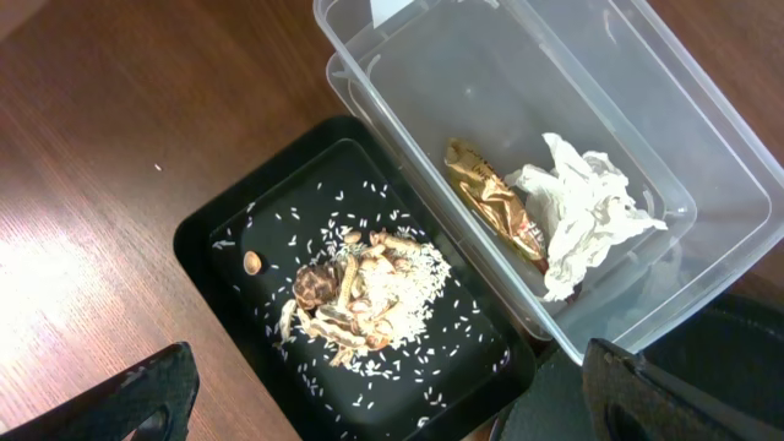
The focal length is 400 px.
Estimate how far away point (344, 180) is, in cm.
36.1
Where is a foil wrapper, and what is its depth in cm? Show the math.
Location: (490, 202)
Edges: (445, 151), (545, 252)
Apparent size = sqrt((545 - 445)^2 + (252 - 151)^2) = 142 px
Physical size: about 11.7 cm
Depth = focal length * physical size / apparent size = 400 * 11.7 / 142 = 33.0 cm
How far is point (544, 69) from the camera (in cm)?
36.7
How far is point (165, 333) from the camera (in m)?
0.35
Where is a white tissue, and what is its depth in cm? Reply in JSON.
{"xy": [588, 208], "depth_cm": 31.3}
